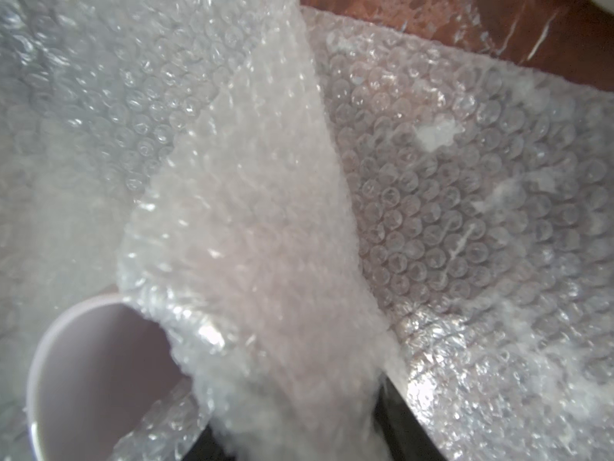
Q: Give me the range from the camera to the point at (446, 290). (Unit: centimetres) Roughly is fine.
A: 13 centimetres
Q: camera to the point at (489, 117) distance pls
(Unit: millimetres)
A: 117 millimetres
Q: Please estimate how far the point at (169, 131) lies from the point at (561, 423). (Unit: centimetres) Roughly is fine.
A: 25 centimetres
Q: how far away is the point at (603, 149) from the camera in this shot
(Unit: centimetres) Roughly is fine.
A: 11 centimetres
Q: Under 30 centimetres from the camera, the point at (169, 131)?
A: yes
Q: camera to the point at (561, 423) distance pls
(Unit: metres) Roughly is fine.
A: 0.12 metres
